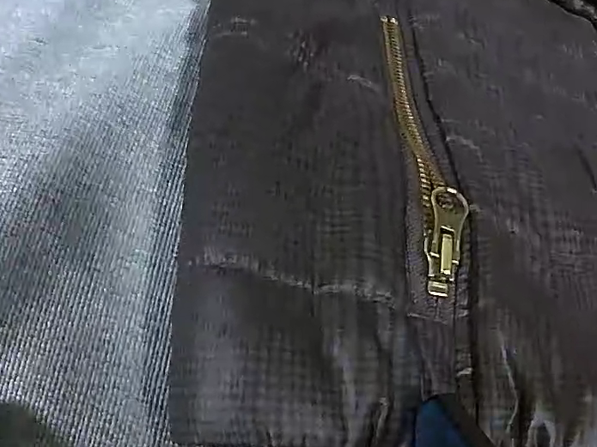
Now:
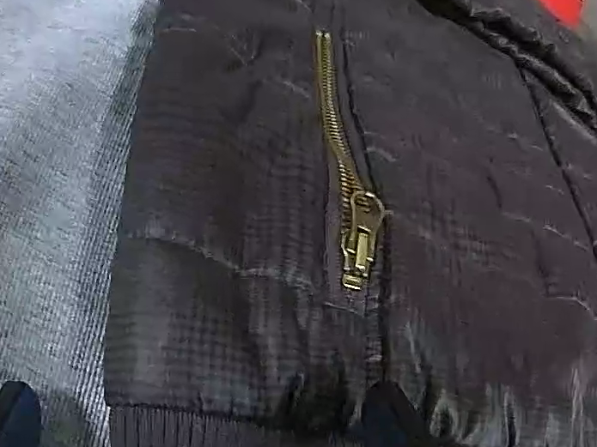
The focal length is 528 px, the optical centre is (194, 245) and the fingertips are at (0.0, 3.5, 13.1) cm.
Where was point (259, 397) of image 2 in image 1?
[335, 428]
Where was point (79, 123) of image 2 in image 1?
[134, 145]
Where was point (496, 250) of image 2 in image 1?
[589, 237]
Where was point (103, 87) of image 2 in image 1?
[156, 103]
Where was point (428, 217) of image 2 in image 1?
[515, 208]
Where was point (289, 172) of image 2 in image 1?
[361, 176]
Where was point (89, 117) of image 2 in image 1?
[144, 137]
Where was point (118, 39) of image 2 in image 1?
[170, 51]
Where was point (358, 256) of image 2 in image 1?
[443, 259]
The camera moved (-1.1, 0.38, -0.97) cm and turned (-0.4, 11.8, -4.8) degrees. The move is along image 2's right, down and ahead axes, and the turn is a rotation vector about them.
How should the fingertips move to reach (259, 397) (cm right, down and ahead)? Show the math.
Same point in image 1: (335, 428)
Lens distortion: large, but it mostly cancels out here
With the camera's turn undone = (335, 428) rotated by (0.4, -11.8, 4.8) degrees = (208, 425)
Shift in x = 208 - 259 = -51 px
Pixels from centre = 208 - 194 = 14 px
Depth = (focal length · move right - pixels from centre · move ahead) / shift = (528 · (-1.1) - 14 · (-0.97)) / (-51) = (-580.8 - (-13.58)) / (-51) = -567.22 / (-51) = 11.1 cm
Right of the camera = (x - centre x) · depth / focal length = (259 - 194) · 11.1 / 528 = 1.4 cm
Down from the camera = (y - centre y) · depth / focal length = (397 - 245) · 11.1 / 528 = 3.2 cm
From the fingertips = (right, down, depth) - fingertips = (1.4, 3.2, 11.1) - (0.0, 3.5, 13.1) = (1.4, -0.3, -2.0) cm
Would the fingertips close on that exact spot? yes
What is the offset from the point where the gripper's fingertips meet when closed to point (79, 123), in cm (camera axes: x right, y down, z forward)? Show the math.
Same point in image 1: (134, 145)
Lens distortion: small
With the camera's turn undone = (134, 145) rotated by (0.4, -11.8, 4.8) degrees = (29, 127)
Shift in x = 29 - 79 = -50 px
Pixels from centre = 29 - 194 = -165 px
Depth = (focal length · move right - pixels from centre · move ahead) / shift = (528 · (-1.1) - (-165) · (-0.97)) / (-50) = (-580.8 - 160.05) / (-50) = -740.85 / (-50) = 14.8 cm
Right of the camera = (x - centre x) · depth / focal length = (79 - 194) · 14.8 / 528 = -3.2 cm
Down from the camera = (y - centre y) · depth / focal length = (123 - 245) · 14.8 / 528 = -3.4 cm
From the fingertips = (right, down, depth) - fingertips = (-3.2, -3.4, 14.8) - (0.0, 3.5, 13.1) = (-3.2, -6.9, 1.7) cm
Would the fingertips close on that exact spot? no
